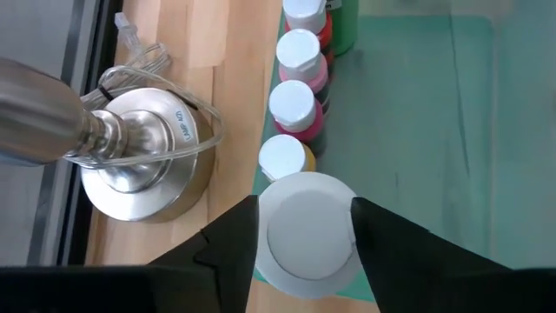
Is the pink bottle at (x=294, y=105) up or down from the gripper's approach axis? up
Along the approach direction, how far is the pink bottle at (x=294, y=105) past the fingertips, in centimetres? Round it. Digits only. 7
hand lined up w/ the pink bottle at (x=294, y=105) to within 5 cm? yes
